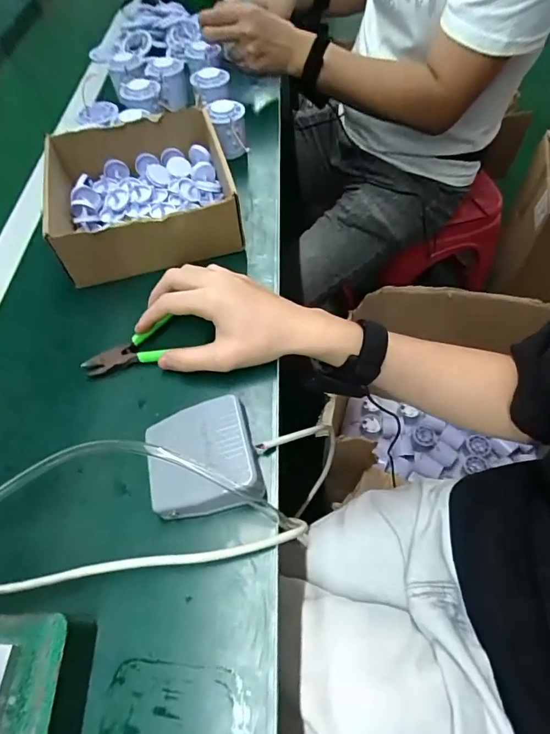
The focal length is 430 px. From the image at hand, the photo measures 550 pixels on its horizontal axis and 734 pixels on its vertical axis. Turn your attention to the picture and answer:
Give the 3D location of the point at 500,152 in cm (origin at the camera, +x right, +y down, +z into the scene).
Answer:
(61.7, -58.6, 118.7)

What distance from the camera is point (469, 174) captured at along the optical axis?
2.677ft

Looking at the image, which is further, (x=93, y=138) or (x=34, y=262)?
(x=93, y=138)

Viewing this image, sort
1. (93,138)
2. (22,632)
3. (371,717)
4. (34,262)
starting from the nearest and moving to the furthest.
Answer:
(22,632), (371,717), (34,262), (93,138)

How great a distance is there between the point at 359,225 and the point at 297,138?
0.298 metres

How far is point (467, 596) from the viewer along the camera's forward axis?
1.403 ft

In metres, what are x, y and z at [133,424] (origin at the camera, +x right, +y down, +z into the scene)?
(-0.123, 0.050, 0.378)

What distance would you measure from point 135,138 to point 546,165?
39.10 inches

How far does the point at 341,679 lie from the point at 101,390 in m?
0.328

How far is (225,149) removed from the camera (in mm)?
570

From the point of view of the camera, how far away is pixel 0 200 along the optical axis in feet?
4.609

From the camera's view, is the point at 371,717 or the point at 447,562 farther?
the point at 447,562

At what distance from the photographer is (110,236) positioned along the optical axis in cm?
42.1

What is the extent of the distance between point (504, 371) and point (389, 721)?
1.023 ft

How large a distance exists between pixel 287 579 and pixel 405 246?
0.647 m

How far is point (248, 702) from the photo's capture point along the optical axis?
26.9 centimetres

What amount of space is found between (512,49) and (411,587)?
66.4 centimetres

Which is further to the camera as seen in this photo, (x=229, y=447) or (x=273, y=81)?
(x=273, y=81)

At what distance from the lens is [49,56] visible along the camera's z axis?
104.0 cm

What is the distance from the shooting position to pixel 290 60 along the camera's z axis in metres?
0.662

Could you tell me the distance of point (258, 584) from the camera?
30.4cm

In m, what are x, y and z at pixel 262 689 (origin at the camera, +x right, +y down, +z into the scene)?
(-0.008, 0.202, 0.272)

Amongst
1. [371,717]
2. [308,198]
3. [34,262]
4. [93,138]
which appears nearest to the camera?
[371,717]
